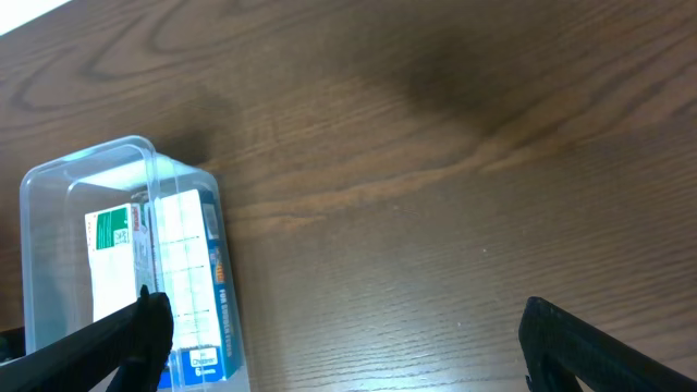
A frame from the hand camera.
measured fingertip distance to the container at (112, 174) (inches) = 11.1
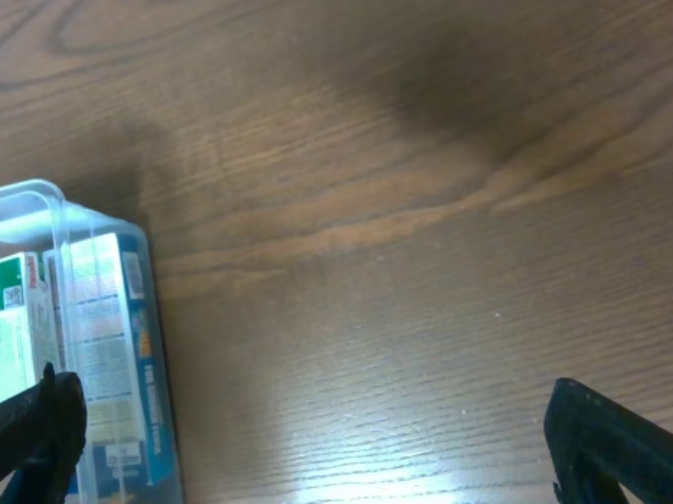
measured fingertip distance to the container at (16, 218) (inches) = 11.1
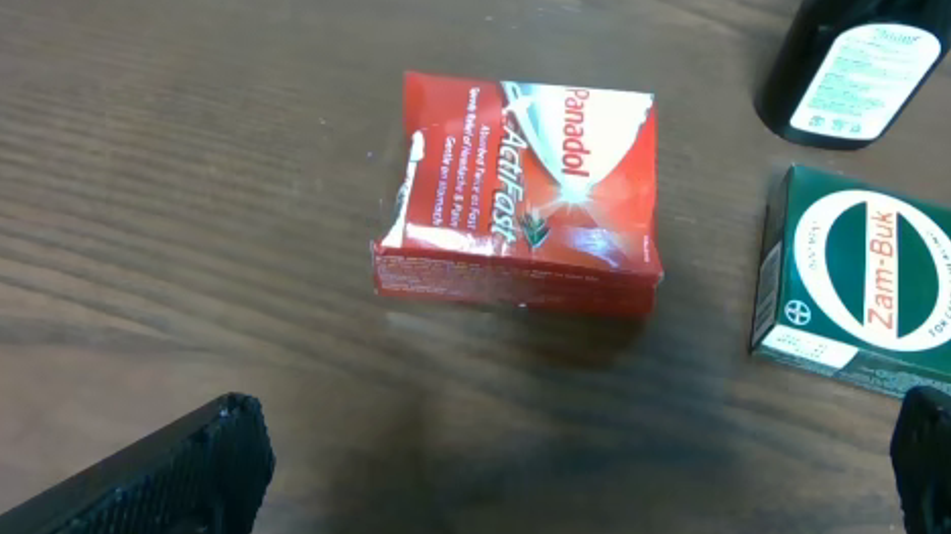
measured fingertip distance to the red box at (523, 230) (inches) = 3.9
